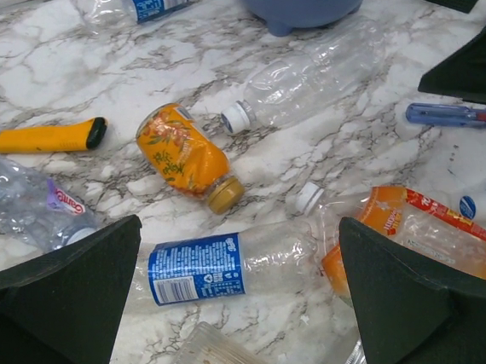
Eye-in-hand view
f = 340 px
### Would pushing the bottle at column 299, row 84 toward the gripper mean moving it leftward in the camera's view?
Yes.

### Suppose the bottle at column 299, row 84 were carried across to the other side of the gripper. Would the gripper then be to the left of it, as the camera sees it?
No.

